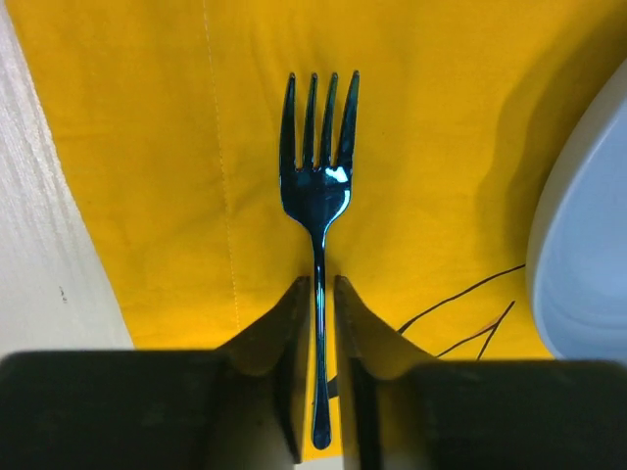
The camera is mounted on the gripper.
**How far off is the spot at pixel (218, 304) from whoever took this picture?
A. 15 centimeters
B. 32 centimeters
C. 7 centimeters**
A

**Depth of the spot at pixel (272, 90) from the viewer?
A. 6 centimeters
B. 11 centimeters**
B

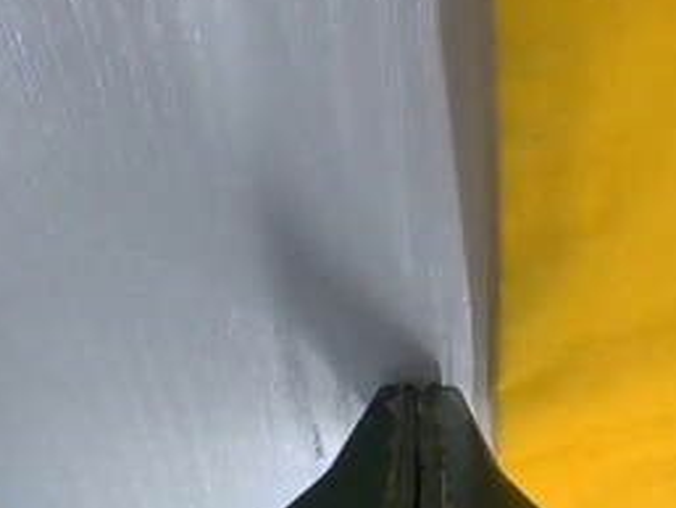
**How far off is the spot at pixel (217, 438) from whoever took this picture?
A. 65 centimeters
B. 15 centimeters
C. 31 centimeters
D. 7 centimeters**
B

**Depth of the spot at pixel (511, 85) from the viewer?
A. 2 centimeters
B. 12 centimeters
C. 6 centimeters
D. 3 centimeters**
B

